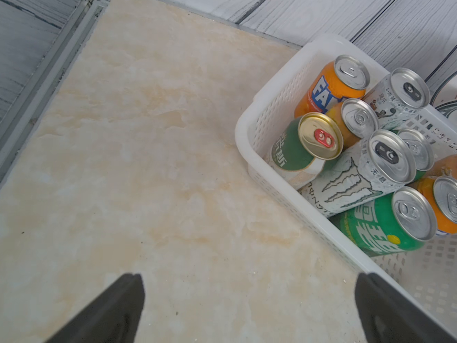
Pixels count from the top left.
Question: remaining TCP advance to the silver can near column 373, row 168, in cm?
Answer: 12.6cm forward.

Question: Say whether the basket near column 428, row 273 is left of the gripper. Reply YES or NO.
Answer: NO.

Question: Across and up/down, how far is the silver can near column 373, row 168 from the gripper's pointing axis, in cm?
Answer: It's 12.7cm right and 3.1cm down.

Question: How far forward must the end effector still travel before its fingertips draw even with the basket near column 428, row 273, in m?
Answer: 0.128m from the fingertips.

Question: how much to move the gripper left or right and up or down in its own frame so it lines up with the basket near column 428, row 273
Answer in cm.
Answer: Move the gripper 23.6cm right and 17.7cm down.

